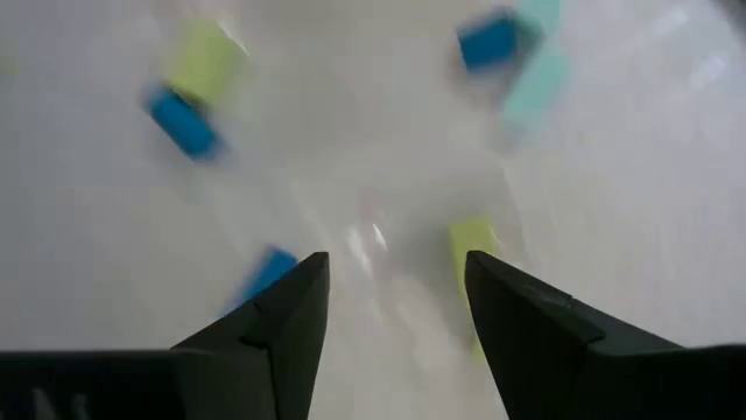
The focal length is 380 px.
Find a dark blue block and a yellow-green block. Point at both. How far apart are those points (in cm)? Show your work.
Dark blue block: at (487, 39), depth ≈ 28.5 cm
Yellow-green block: at (203, 63), depth ≈ 31.4 cm
Offset in the image plane ≈ 22.8 cm
Depth offset = 31.4 − 28.5 = 2.9 cm
Distance = √(offset in the image plane² + depth offset²) = √(22.8² + 2.9²) = 23.0 cm
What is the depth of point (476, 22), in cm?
31.0
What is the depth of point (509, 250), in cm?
29.5
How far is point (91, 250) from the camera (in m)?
0.348
